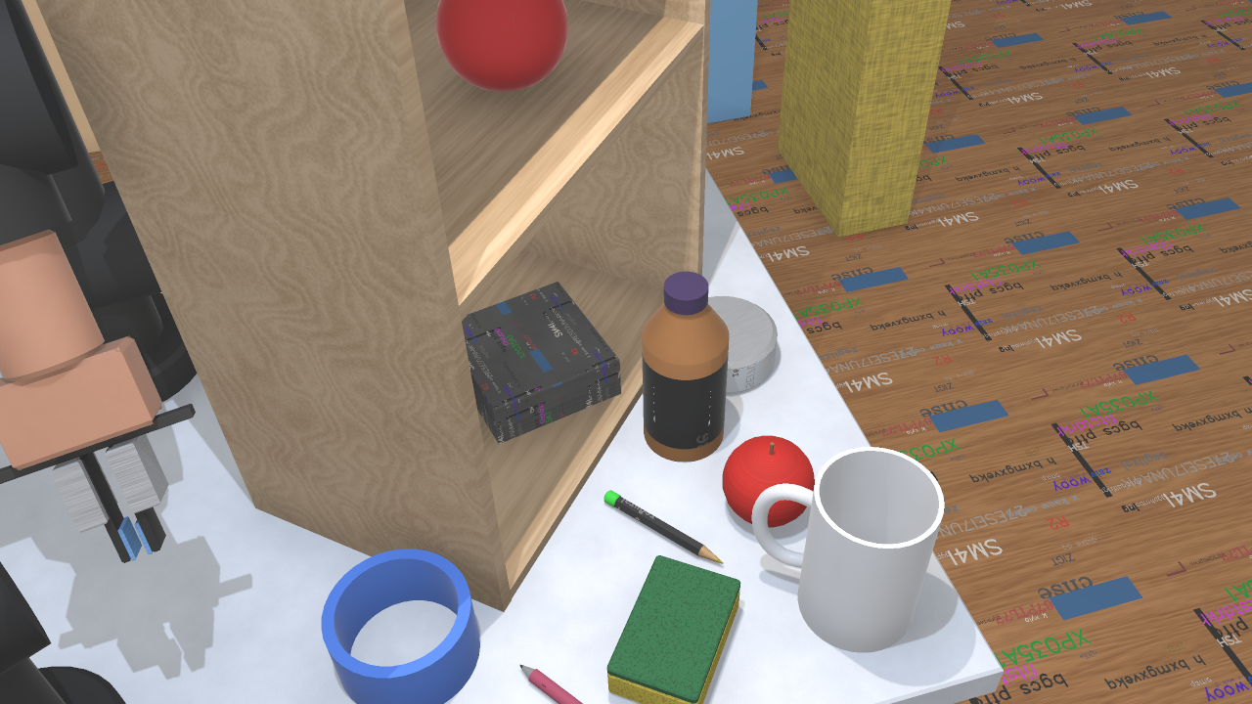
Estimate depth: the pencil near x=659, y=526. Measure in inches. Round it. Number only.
29

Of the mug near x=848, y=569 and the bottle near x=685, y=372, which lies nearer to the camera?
mug

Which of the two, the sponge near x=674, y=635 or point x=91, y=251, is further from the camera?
point x=91, y=251

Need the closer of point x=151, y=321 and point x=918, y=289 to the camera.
point x=151, y=321

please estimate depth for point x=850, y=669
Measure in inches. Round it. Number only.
27

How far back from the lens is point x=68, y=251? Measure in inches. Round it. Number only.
30

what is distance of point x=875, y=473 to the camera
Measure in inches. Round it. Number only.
26

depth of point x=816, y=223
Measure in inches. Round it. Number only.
81

